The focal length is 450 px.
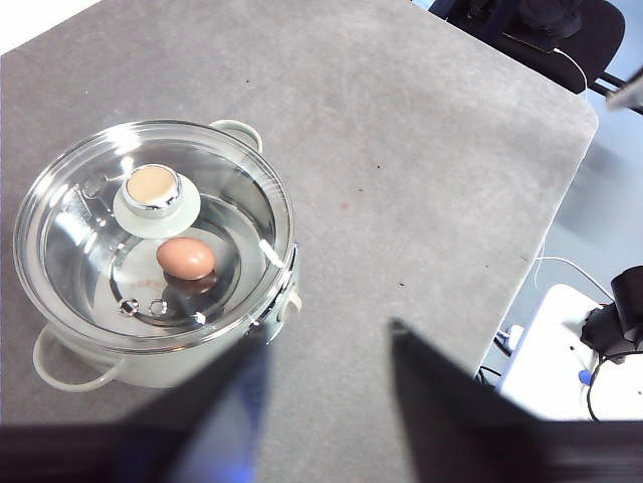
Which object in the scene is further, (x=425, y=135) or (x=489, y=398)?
(x=425, y=135)

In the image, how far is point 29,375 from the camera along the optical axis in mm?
469

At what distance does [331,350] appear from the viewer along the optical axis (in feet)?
1.72

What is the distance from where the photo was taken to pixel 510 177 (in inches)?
27.00

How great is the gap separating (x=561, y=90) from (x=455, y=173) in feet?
0.97

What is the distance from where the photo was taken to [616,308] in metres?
0.54

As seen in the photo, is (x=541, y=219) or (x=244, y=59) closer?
(x=541, y=219)

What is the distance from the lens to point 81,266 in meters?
0.44

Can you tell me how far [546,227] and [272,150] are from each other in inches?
15.88

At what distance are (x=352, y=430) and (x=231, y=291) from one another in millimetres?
196

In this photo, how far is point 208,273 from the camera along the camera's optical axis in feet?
1.64

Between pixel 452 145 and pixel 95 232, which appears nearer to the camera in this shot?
pixel 95 232

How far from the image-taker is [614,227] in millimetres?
1642

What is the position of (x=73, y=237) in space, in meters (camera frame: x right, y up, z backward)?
(-0.243, 0.004, -0.437)

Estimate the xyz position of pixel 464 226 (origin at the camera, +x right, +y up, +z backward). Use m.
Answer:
(0.188, 0.021, -0.633)

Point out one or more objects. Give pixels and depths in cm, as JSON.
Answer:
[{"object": "pot", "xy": [151, 253], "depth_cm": 51.5}, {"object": "orange-brown egg", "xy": [185, 259], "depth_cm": 48.4}]

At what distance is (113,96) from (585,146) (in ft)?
2.38

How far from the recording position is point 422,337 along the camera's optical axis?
545 mm
